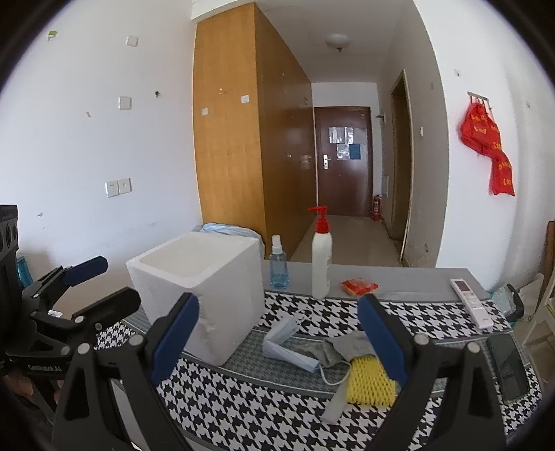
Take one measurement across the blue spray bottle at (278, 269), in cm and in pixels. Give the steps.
Physical size ≈ 13.4 cm
Endpoints: (277, 234), (279, 289)
Size in pixels = √((279 - 277)² + (289 - 234)²) = 55 px
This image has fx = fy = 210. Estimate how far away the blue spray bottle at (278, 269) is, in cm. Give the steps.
Depth = focal length · physical size / size in pixels = 210 · 13.4 / 55 = 51.2 cm
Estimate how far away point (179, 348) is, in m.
0.08
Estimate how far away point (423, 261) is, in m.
1.41
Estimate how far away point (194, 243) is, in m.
0.43
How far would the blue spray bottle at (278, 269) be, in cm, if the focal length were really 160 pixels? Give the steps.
Depth = focal length · physical size / size in pixels = 160 · 13.4 / 55 = 39.0 cm
